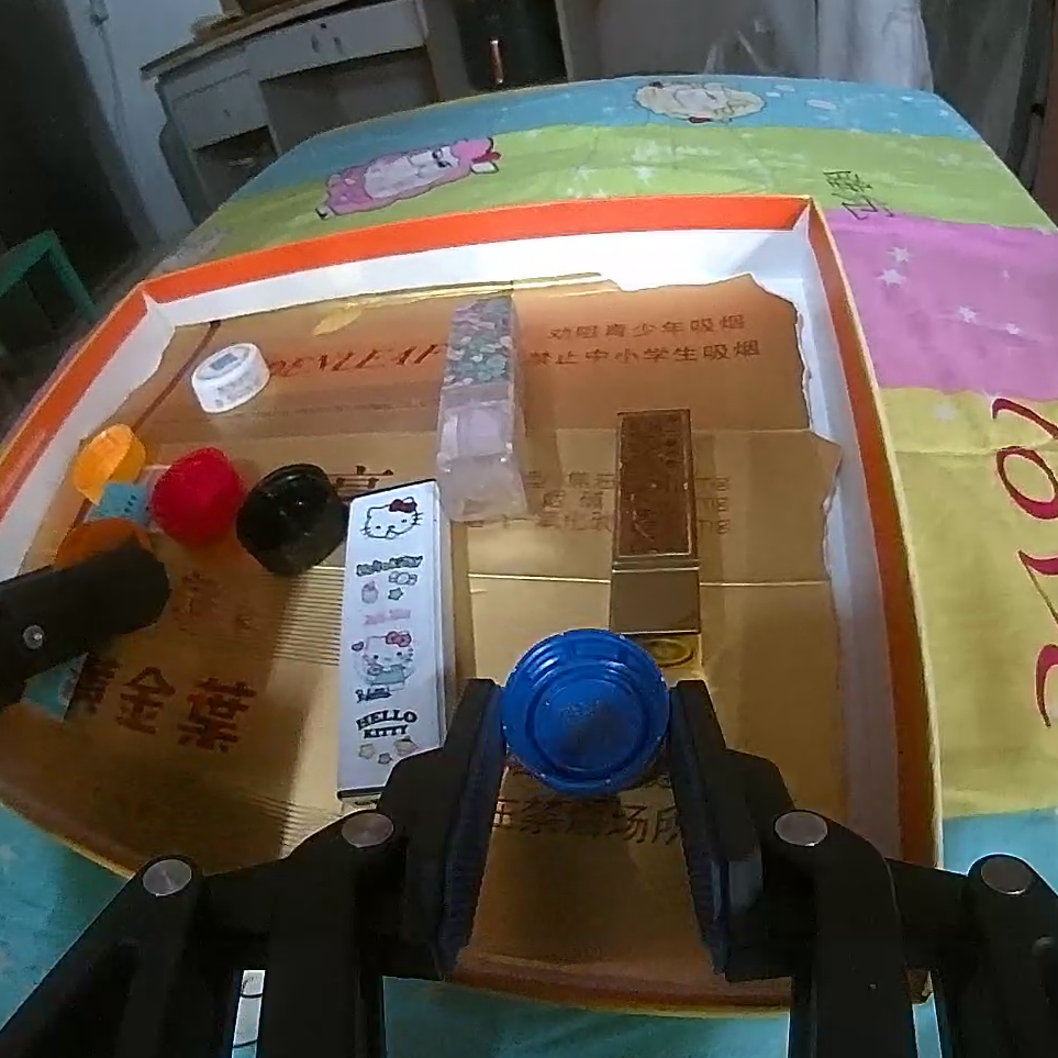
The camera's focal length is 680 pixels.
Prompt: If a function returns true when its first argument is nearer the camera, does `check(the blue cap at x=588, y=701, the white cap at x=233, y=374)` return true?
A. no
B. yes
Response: B

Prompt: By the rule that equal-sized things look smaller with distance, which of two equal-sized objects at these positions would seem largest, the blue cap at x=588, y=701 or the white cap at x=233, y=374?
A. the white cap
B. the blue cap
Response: B

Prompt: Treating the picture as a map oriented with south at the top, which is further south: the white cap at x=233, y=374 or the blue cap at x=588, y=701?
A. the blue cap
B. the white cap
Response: B

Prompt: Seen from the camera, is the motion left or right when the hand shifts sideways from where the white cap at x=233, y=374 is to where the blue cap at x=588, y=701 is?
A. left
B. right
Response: B

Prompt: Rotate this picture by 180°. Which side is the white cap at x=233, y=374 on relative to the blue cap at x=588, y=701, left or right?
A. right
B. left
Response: A

